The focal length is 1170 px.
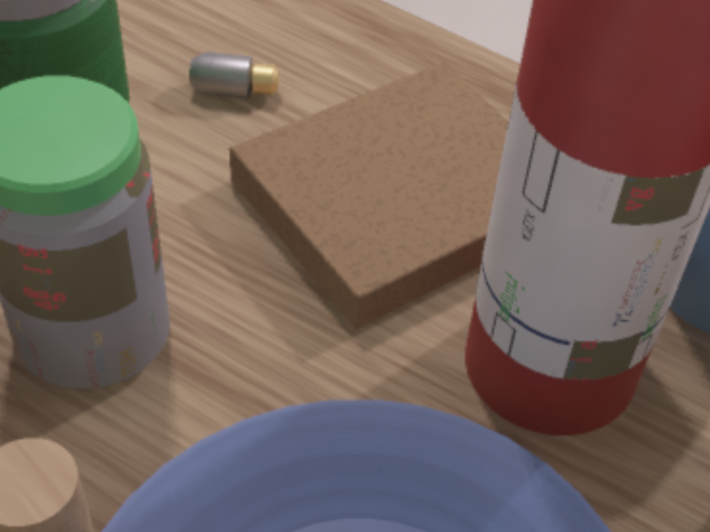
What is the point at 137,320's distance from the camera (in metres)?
0.462

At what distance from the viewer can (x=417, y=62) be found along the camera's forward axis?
63.1 cm

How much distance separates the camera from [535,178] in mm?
388

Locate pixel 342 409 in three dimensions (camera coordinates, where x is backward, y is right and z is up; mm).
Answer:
(-459, -5, -56)

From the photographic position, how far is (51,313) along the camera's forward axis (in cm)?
44.1

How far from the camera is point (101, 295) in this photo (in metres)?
0.438

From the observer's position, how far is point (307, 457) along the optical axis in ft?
1.480

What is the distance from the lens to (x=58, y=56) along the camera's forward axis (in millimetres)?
523

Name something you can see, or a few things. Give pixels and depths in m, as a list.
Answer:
- jar (68, 228): 0.409 m
- box (381, 189): 0.535 m
- cylinder (35, 515): 0.385 m

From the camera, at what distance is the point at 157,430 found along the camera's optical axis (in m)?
0.472
